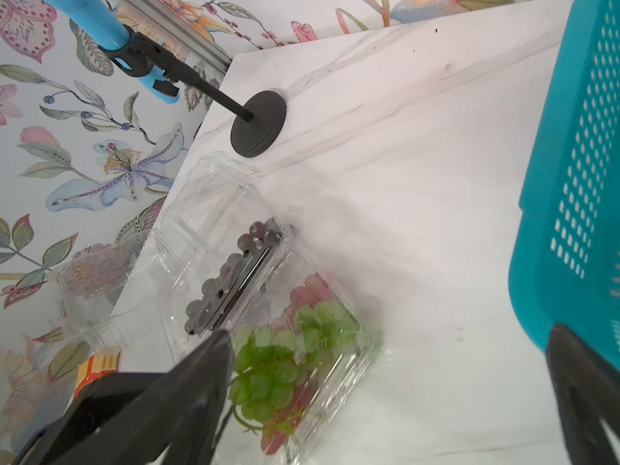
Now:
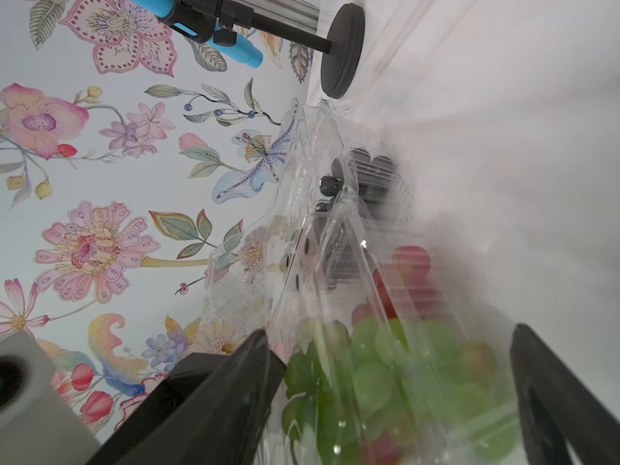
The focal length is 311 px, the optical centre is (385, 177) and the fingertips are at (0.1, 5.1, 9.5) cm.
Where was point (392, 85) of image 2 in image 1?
[304, 177]
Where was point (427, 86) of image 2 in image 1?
[331, 194]
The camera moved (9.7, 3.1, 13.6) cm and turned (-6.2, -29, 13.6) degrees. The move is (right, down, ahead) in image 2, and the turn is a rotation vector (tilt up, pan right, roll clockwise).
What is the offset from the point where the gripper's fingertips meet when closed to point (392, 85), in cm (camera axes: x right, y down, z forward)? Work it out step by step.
Match in image 1: (304, 177)
Lens distortion: small
Without the rotation = (304, 177) rotated by (6.2, 29, -13.6) degrees = (462, 143)
Disparity in x = 462 - 392 = 70 px
Pixels from centre = 462 - 385 = 77 px
Depth = (focal length * move right - pixels from centre * move ahead) / disparity = (311 * 9.7 - 77 * 13.6) / 70 = (3016.7 - 1047.2) / 70 = 1969.5 / 70 = 28.1 cm
Right of the camera ≈ 0.6 cm
Down from the camera ≈ -7.7 cm
From the fingertips = (right, down, depth) - fingertips = (0.6, -7.7, 28.1) - (0.1, 5.1, 9.5) = (0.5, -12.8, 18.6) cm
Between the fingers? no
